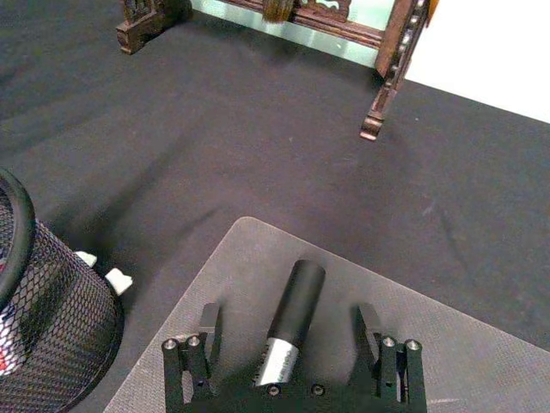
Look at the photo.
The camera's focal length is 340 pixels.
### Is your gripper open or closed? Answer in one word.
Open

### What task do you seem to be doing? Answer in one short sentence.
I seem to be lining up to pick up a black cylindrical object from a grey mat.

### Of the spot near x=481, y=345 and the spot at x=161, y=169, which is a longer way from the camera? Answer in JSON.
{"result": "spot at x=161, y=169"}

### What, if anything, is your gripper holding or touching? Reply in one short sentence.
My gripper doesn't appear to be holding anything, though a black cylinder with a silver end lies between its fingers.

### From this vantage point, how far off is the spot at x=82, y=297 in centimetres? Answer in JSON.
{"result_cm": 14.9}

